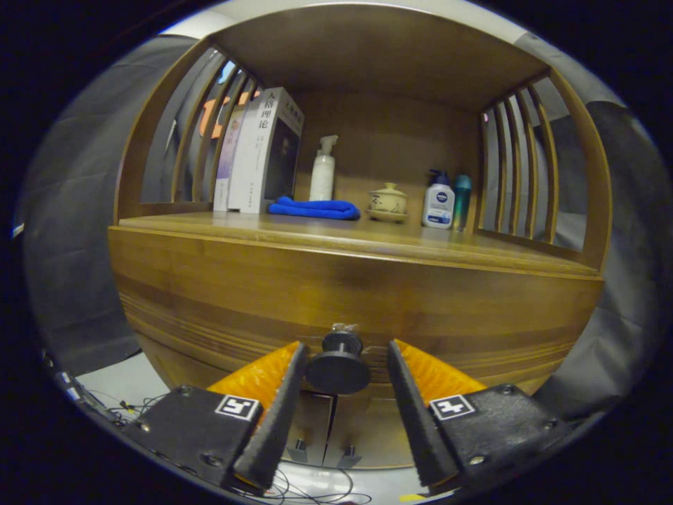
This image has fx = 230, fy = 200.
point x=423, y=325 camera depth (inches):
5
depth offset point x=441, y=200 relative to the folded blue cloth at x=315, y=208 (inches):
3
farther target (the lidded ceramic pot at x=388, y=202, the round dark knob at x=338, y=366):
lidded ceramic pot
